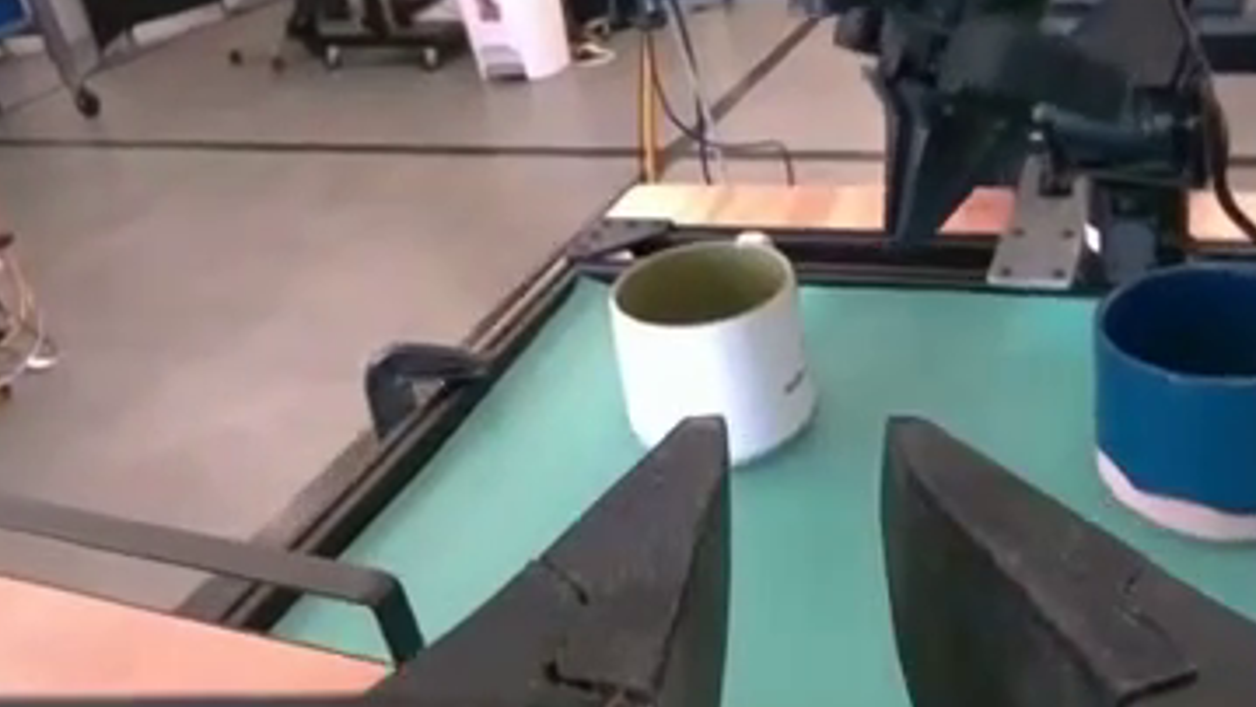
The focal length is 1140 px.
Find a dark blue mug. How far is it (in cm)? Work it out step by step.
Position in the image: (1226, 337)
Edge pixels: (1226, 267), (1226, 540)
Apparent size = 540 - 267 = 273 px
Actual size ≈ 12.4 cm
Depth = focal length * actual size / apparent size = 1140 * 12.4 / 273 = 51.8 cm
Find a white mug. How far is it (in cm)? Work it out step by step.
Position in the image: (687, 358)
Edge pixels: (621, 370), (801, 340)
Apparent size = sqrt((801 - 621)^2 + (370 - 340)^2) = 182 px
Actual size ≈ 9.2 cm
Depth = focal length * actual size / apparent size = 1140 * 9.2 / 182 = 57.6 cm
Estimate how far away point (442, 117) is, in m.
4.118
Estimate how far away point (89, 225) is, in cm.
373.5
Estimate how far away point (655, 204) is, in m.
0.897
